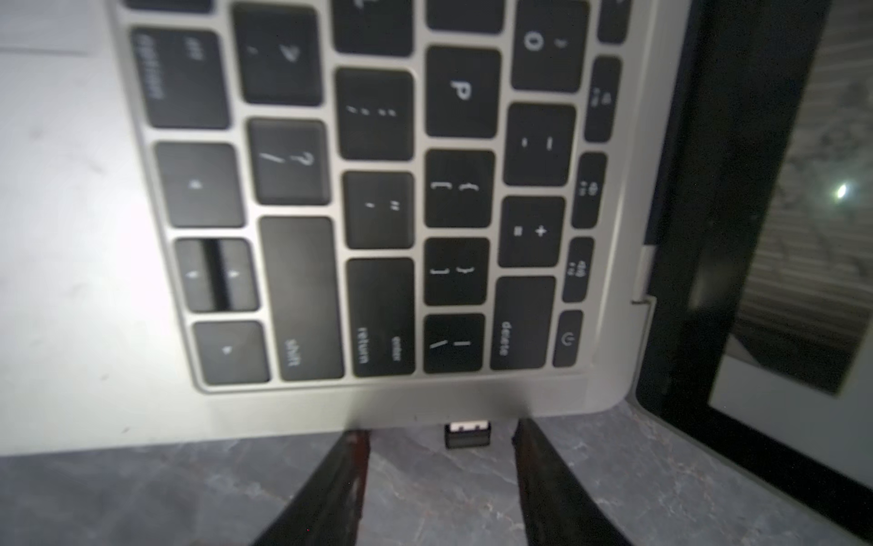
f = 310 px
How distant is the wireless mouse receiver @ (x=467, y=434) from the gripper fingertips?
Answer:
0.3 in
